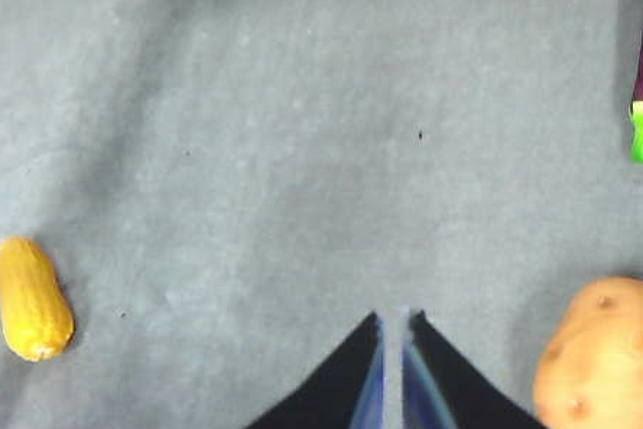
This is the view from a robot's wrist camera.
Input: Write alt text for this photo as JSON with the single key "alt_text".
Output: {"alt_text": "A gripper above a grey cloth, with a yellow squash-like object on the left, a potato at the lower right and part of a purple and green object at the upper right edge."}
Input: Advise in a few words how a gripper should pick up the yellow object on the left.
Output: Grip gently across its narrow middle.
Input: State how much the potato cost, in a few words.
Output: Can't tell from the photo.
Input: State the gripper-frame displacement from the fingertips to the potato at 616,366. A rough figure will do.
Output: Right 0.09 m, down 0.09 m and forward 0.11 m
